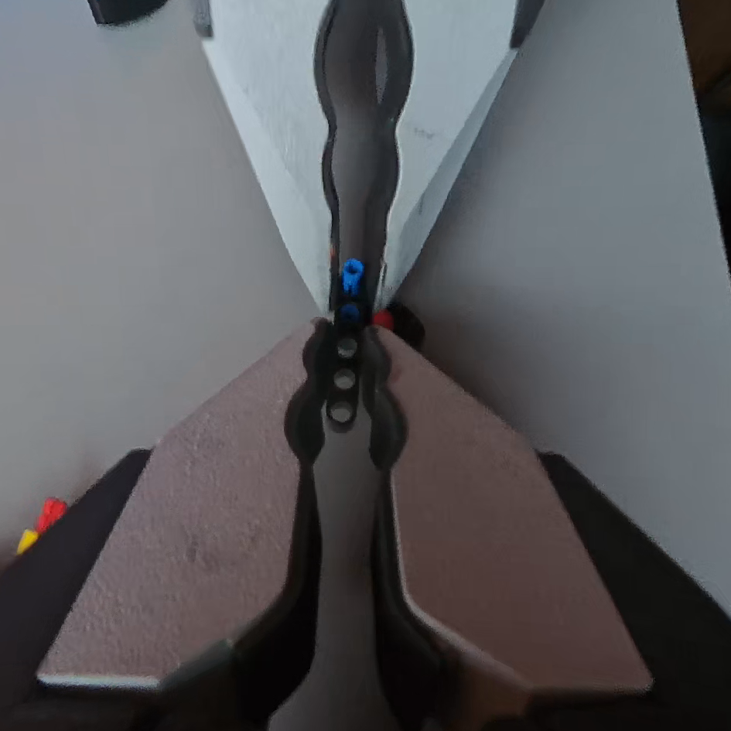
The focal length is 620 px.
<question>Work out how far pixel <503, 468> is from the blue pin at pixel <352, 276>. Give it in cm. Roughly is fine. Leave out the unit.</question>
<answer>7</answer>
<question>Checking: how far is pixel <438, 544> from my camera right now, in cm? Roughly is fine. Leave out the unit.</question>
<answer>8</answer>
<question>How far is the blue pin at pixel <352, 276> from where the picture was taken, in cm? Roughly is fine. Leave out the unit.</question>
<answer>15</answer>
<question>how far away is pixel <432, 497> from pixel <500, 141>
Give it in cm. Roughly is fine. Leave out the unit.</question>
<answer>14</answer>
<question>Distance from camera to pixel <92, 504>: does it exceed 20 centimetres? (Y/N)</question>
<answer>N</answer>
